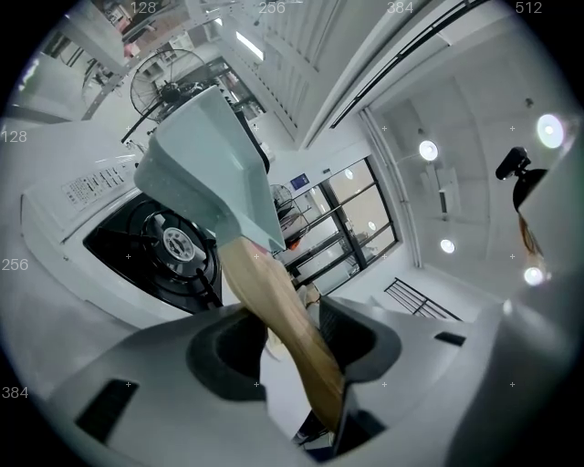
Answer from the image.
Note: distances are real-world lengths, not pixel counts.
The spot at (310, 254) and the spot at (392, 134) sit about 4.85 m from each other.
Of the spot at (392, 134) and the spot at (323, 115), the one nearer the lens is the spot at (323, 115).
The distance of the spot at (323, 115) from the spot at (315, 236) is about 3.12 m.
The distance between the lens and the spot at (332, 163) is 3.51 m.
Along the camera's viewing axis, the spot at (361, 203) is 4.23 m out.
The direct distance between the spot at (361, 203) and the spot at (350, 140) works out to 2.03 m.
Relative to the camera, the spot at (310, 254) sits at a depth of 4.26 m.
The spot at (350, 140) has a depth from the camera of 3.45 m.
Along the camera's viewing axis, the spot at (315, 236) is 4.18 m out.
